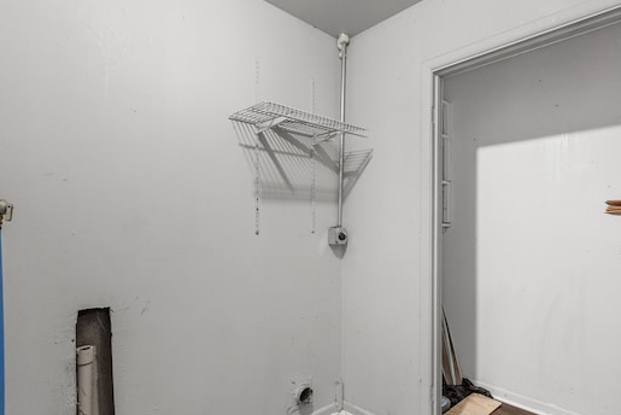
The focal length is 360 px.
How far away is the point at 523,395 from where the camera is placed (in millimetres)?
2278

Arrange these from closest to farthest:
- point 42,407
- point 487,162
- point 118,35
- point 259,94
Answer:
point 42,407
point 118,35
point 259,94
point 487,162

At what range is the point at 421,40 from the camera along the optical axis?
190 centimetres

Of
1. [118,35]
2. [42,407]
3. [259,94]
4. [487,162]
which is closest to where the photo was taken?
[42,407]

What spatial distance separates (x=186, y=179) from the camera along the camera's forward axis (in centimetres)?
161

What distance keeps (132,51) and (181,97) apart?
0.24 metres

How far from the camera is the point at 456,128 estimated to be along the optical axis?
107 inches

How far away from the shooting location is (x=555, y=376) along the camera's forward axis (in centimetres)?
215

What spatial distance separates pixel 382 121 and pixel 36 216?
5.43 feet

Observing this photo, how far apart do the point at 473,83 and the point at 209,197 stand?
6.91 ft

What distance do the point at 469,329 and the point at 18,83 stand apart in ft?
9.35

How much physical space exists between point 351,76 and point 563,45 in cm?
133

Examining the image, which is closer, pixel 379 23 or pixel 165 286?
pixel 165 286

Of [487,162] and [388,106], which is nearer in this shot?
[388,106]

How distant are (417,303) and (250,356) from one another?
91cm

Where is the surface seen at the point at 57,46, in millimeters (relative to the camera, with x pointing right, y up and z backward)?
(-884, 559, -1312)

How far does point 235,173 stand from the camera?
1.77 metres

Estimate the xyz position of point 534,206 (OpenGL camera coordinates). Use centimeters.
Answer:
(147, 0, -231)

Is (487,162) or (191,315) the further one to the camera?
(487,162)

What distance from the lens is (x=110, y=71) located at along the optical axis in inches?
56.1

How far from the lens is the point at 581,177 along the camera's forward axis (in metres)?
2.13

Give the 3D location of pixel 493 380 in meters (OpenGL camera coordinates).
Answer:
(1.29, -1.21, -2.43)

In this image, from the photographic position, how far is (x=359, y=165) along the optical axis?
7.17 ft
